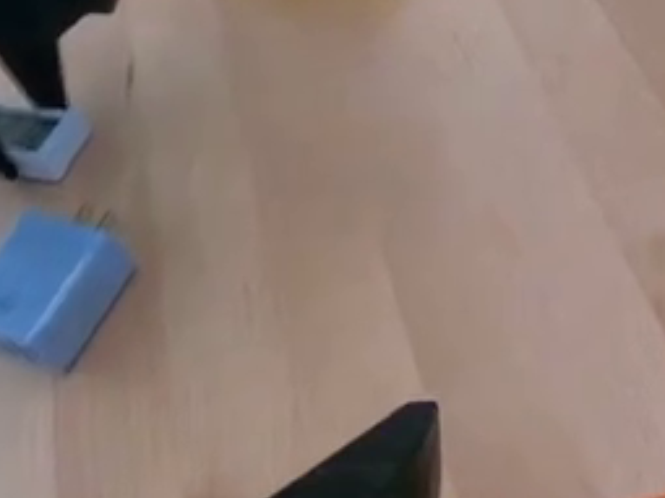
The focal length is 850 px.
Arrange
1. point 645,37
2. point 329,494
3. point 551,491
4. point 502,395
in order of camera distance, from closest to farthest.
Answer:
1. point 329,494
2. point 551,491
3. point 502,395
4. point 645,37

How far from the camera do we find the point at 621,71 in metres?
0.385

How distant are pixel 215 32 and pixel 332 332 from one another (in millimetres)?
209

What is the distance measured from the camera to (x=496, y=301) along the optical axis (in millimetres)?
331

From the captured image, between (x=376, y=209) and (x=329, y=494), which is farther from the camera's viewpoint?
(x=376, y=209)

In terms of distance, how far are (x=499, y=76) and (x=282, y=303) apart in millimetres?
151

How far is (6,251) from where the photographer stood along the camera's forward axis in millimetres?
382

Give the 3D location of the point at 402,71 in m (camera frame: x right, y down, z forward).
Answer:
(0.036, -0.087, 0.424)

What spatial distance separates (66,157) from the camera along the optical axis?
444 mm

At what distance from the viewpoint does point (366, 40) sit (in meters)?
0.444

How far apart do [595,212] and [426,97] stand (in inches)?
4.25

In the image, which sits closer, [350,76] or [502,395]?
[502,395]

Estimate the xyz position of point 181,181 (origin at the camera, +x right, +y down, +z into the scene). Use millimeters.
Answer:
(-66, -31, 420)

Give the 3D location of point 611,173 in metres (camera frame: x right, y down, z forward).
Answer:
(0.120, -0.033, 0.352)

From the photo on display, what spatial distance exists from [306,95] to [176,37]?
0.311ft

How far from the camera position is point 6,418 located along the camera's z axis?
1.204 ft

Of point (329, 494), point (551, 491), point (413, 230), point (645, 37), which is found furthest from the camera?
point (645, 37)

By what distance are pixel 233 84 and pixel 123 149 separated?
0.062 meters

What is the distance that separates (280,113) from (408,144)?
71mm

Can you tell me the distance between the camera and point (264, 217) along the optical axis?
0.392 meters

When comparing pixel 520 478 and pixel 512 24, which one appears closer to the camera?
pixel 520 478

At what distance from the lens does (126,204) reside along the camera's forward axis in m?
0.421

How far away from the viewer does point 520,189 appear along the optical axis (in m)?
0.361
